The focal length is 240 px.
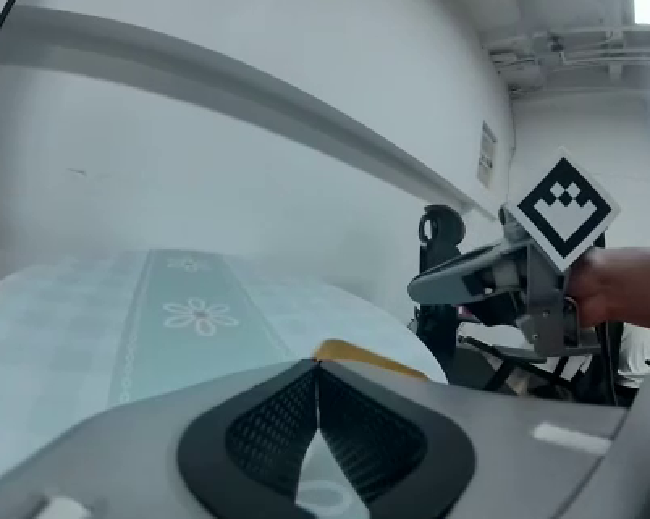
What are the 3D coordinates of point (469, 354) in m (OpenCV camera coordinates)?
(0.748, 0.503, 1.135)

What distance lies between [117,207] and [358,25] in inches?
53.15

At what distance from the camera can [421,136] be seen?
1.335m

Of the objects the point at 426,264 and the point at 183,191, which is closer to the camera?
the point at 183,191

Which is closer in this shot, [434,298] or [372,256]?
[434,298]

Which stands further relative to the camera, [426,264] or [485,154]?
[485,154]

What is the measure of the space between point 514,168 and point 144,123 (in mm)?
3341

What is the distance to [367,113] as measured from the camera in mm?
1064

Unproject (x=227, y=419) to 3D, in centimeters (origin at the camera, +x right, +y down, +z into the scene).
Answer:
(-2.8, 4.8, 6.3)

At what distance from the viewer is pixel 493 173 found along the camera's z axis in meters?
2.154

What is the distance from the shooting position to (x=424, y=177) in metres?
1.649

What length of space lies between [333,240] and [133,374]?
114.8cm

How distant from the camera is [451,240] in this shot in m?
0.920

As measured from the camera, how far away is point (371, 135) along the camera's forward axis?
1172 mm

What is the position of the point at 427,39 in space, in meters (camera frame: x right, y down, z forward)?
(0.695, -1.437, 1.187)

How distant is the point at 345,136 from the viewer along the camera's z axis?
1203 mm

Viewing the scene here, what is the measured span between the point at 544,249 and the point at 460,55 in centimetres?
227.1

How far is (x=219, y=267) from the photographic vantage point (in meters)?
0.824

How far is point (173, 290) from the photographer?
0.546 metres

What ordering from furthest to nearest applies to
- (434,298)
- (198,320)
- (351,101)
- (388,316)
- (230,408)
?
(351,101) > (388,316) > (198,320) > (434,298) > (230,408)

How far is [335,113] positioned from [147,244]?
983mm

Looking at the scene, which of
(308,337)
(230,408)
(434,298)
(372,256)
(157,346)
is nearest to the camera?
(230,408)
